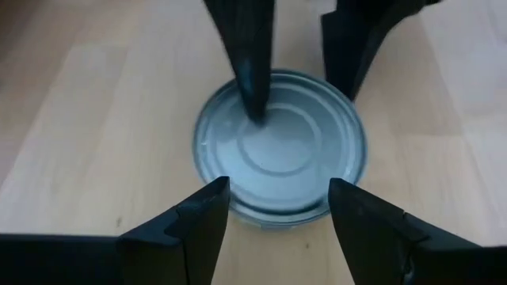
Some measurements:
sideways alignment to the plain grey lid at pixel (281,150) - 0.1 inches right
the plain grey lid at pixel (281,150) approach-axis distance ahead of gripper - 0.8 inches
